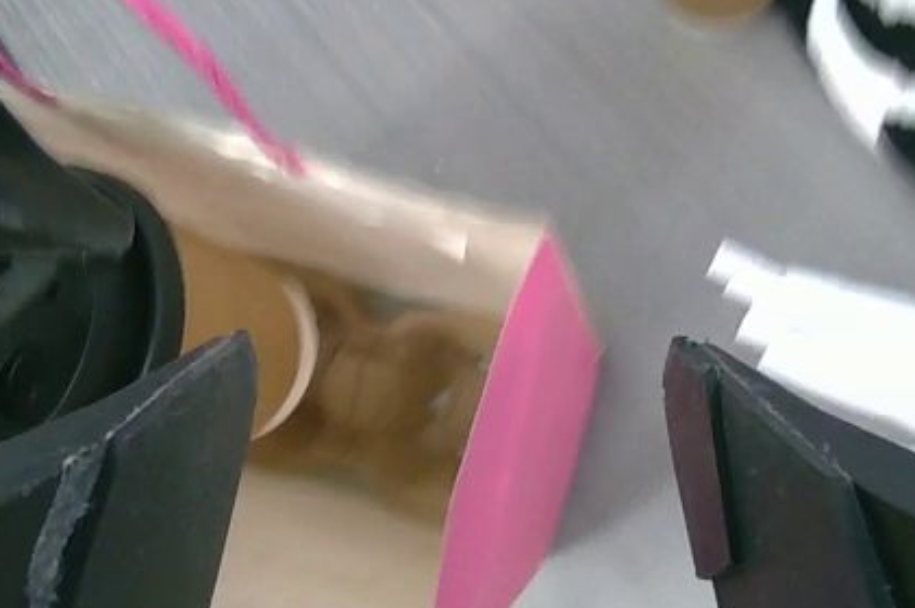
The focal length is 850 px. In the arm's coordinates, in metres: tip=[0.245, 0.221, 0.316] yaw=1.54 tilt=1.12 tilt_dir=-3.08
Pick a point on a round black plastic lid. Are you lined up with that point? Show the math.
Round black plastic lid: at (7, 344)
Where the gripper would land, going straight down: (500, 384)
Error right in the picture: about -0.124 m
Error up in the picture: about 0.010 m
Picture right, in the arm's axes = (cos(yaw), sin(yaw)) = (cos(1.54), sin(1.54)) = (0.031, 1.000)
Picture up, in the arm's axes = (-sin(yaw), cos(yaw)) = (-1.000, 0.031)
Move = error right * picture right + error up * picture up = -0.124 * (0.031, 1.000) + 0.010 * (-1.000, 0.031) = (-0.014, -0.124) m
Goal = tip + move = (0.245, 0.221) + (-0.014, -0.124) = (0.231, 0.097) m
Length of the move = sqrt((-0.014)^2 + (-0.124)^2) = 0.125 m
Lined up (within 0.02 m)? 0.125 >= 0.02, so no
